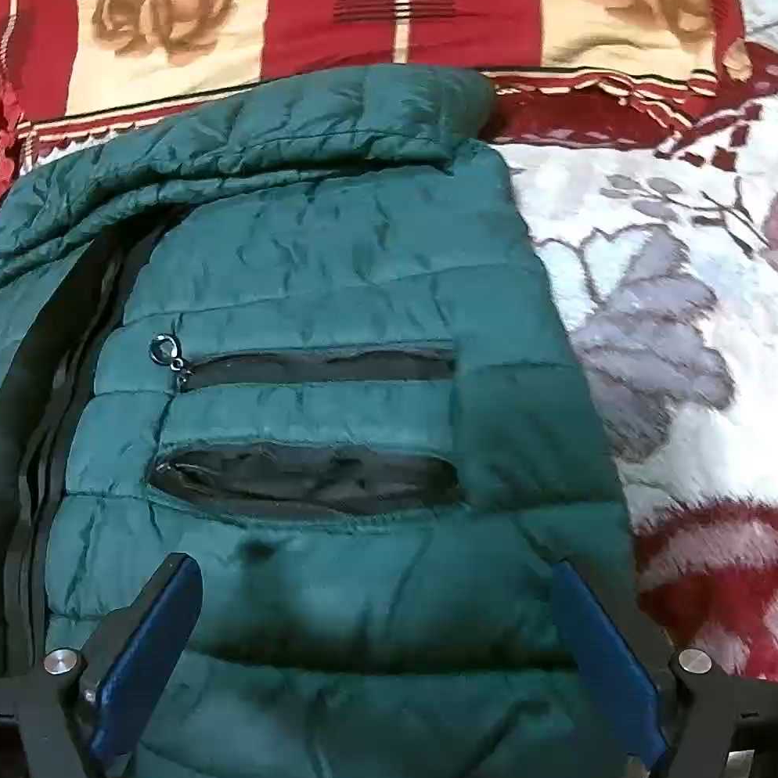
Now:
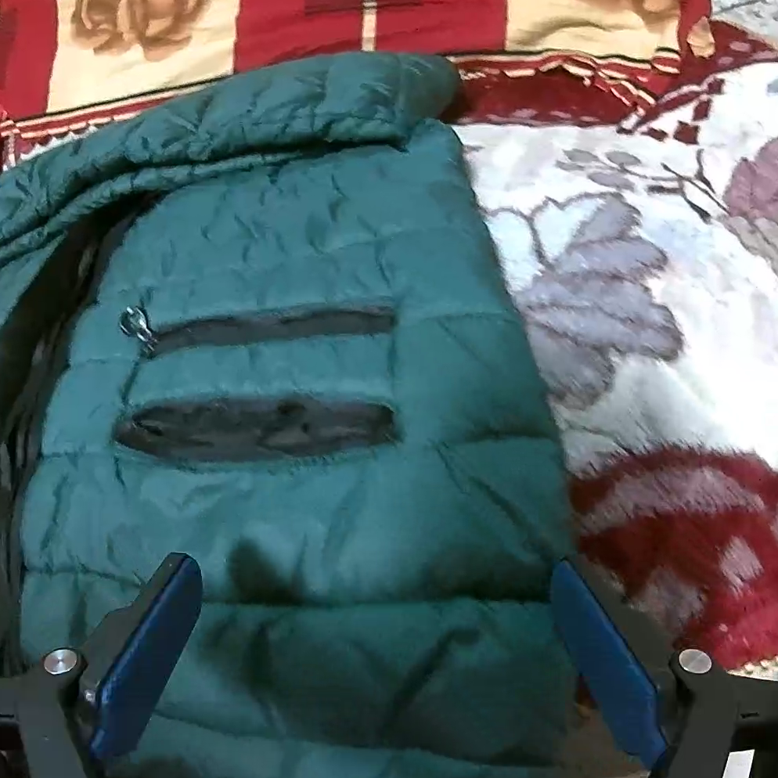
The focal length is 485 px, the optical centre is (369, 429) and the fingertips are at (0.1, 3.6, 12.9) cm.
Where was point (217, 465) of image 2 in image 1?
[265, 520]
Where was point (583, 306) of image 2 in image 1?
[637, 349]
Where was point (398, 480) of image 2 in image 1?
[465, 545]
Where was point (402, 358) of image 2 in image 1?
[464, 410]
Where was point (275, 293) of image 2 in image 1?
[321, 327]
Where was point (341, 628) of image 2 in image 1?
[405, 697]
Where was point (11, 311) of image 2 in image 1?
[30, 326]
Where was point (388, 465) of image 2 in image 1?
[454, 528]
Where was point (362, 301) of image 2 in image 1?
[417, 342]
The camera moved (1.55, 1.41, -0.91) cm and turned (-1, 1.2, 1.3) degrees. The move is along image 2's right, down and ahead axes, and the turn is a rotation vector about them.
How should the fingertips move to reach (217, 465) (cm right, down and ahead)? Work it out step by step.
Match in image 1: (265, 520)
Lens distortion: small
With the camera's turn undone = (265, 520) rotated by (1, -1.2, -1.3) degrees = (257, 514)
Disparity in y = 514 - 465 = 49 px
Pixels from centre = 514 - 429 = 85 px
Depth = (focal length · move down - pixels from centre · move ahead) / disparity = (485 · 1.41 - 85 · (-0.91)) / 49 = (683.85 - (-77.35)) / 49 = 761.2 / 49 = 15.5 cm
Right of the camera ≈ -5.0 cm
Down from the camera ≈ 1.2 cm
Offset = (right, down, depth) - fingertips = (-5.0, 1.2, 15.5) - (0.1, 3.6, 12.9) = (-5.1, -2.4, 2.6) cm
Is that point where the fingertips would close? no
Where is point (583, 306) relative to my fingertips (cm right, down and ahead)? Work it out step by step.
Match in image 1: (637, 349)
Lens distortion: too large to triangulate
Estimated depth ≈ 18.8 cm
Right of the camera ≈ 9.2 cm
Down from the camera ≈ -5.3 cm
Offset = (right, down, depth) - fingertips = (9.2, -5.3, 18.8) - (0.1, 3.6, 12.9) = (9.1, -8.9, 5.9) cm
Is that point where the fingertips would close? no
